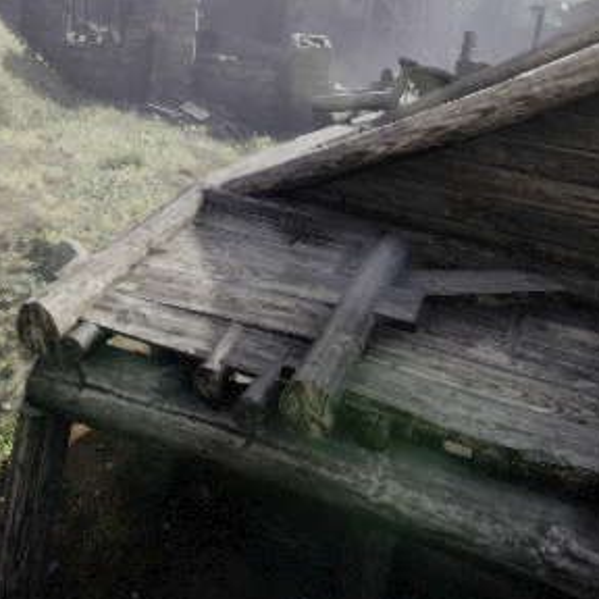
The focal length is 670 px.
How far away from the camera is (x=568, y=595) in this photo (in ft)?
14.2

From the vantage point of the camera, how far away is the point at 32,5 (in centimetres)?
2048

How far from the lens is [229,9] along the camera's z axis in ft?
127

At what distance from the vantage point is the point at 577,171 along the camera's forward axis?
5.50 m

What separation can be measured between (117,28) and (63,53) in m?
14.3

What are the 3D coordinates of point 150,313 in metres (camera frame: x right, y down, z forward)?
(-1.17, 0.07, 5.52)

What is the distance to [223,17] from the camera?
127 feet

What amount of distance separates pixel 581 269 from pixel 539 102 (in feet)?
5.26

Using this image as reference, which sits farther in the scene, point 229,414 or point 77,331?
point 77,331

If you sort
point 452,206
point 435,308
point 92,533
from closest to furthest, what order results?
point 435,308, point 452,206, point 92,533

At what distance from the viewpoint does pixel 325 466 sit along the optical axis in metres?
4.75

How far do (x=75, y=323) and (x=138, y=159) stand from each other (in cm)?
1169

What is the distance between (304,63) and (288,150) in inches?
586

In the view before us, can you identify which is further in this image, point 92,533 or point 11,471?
point 92,533

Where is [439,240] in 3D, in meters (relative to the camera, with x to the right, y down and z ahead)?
(1.34, -0.58, 6.27)

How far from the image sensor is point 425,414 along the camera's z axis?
462 cm

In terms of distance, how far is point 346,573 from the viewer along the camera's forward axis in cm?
734

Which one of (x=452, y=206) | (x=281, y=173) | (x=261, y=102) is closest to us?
(x=452, y=206)

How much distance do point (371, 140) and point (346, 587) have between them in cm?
449

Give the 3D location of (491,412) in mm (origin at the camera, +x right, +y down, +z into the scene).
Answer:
(1314, 734, 4677)

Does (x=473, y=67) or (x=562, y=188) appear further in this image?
(x=473, y=67)

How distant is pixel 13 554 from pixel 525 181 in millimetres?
5288

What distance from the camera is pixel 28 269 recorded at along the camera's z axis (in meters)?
11.6
